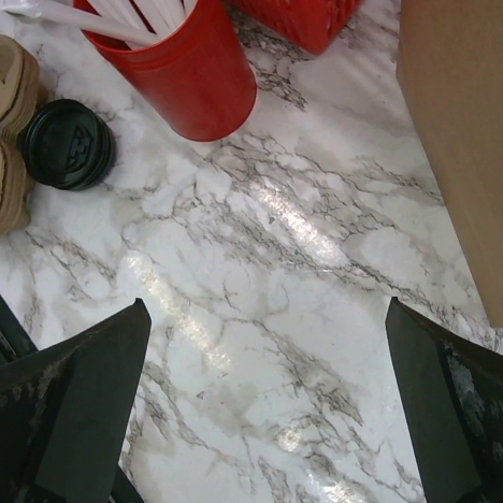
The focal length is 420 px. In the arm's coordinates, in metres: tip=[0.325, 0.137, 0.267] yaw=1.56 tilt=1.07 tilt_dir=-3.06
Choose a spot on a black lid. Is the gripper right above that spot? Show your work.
Black lid: at (69, 149)
Where the gripper would land: (322, 330)
Gap right in the picture ≈ -0.259 m
Gap up in the picture ≈ 0.192 m
Picture right, in the arm's axes = (cos(yaw), sin(yaw)) = (cos(1.56), sin(1.56)) = (0.011, 1.000)
Picture up, in the arm's axes = (-sin(yaw), cos(yaw)) = (-1.000, 0.011)
Move = gap right × picture right + gap up × picture up = -0.259 × (0.011, 1.000) + 0.192 × (-1.000, 0.011) = (-0.195, -0.257) m
Target = tip + move = (0.325, 0.137) + (-0.195, -0.257) = (0.130, -0.120) m
Length of the move = √((-0.195)² + (-0.257)²) = 0.323 m
Lined up (within 0.02 m)? 0.323 ≥ 0.02, so no
